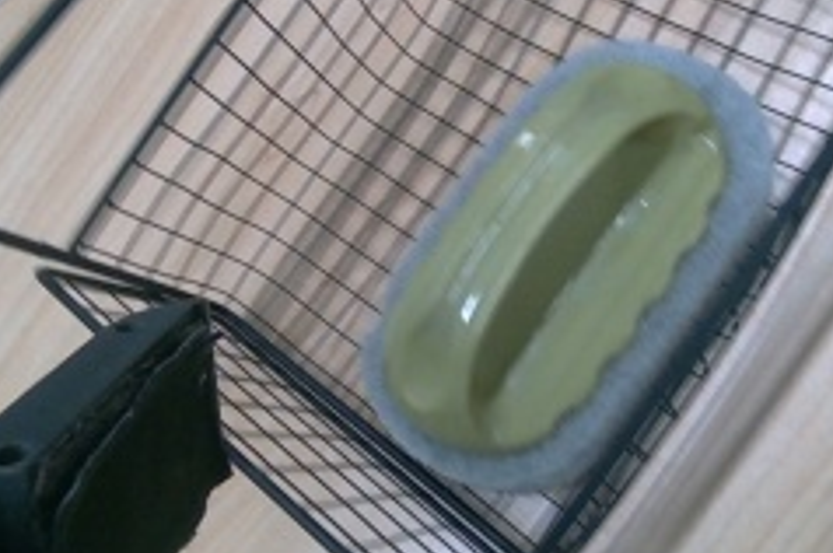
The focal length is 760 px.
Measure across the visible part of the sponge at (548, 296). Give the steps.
True size ~ 13.2 cm
Endpoints: (431, 464), (708, 68)
Size in pixels = sqrt((708 - 431)**2 + (464 - 68)**2) = 483 px
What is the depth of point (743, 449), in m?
0.205
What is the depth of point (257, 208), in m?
0.273
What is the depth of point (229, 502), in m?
0.252
